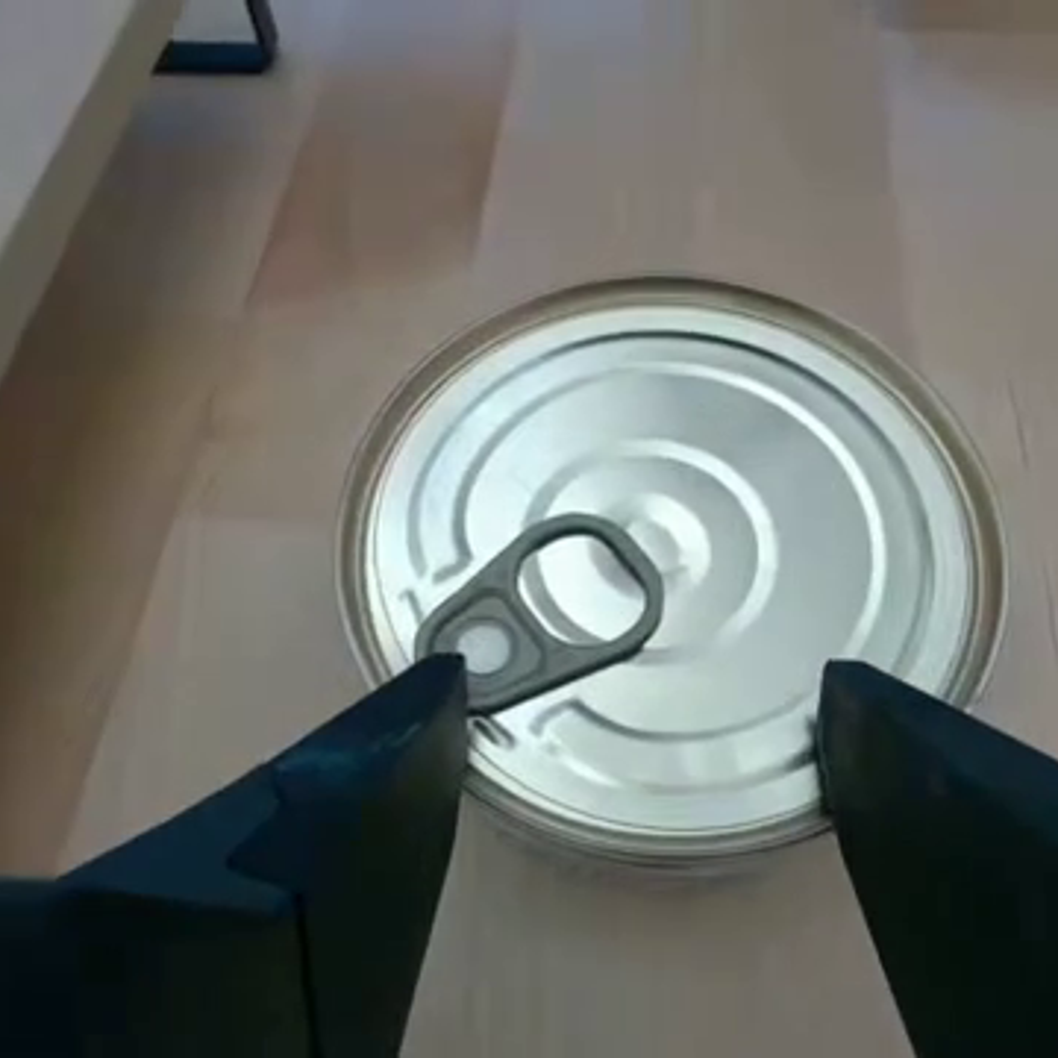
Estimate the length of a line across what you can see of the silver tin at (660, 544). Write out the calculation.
True size ≈ 7.1 cm
Edge pixels: (474, 329), (810, 718)
Apparent size = sqrt((810 - 474)^2 + (718 - 329)^2) = 514 px
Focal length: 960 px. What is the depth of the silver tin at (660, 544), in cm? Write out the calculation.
Depth = focal length * true size / apparent size = 960 * 7.1 / 514 = 13.3 cm
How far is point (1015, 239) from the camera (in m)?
0.191
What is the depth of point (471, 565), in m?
0.125
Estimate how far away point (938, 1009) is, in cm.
8.0
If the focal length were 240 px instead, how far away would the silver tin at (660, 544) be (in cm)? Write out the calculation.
Depth = focal length * true size / apparent size = 240 * 7.1 / 514 = 3.3 cm
